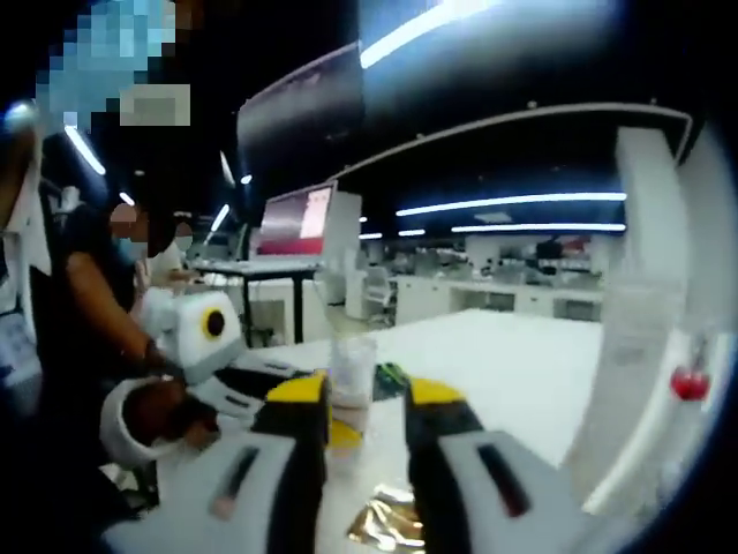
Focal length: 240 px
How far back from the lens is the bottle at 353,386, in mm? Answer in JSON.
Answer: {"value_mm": 135}
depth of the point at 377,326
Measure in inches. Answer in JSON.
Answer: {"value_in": 136.2}
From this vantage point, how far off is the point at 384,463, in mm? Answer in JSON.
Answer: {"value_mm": 176}
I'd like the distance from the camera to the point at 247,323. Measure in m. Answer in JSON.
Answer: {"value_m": 1.466}
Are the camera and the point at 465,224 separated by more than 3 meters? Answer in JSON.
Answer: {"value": true}
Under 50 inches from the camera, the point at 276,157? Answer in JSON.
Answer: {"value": true}
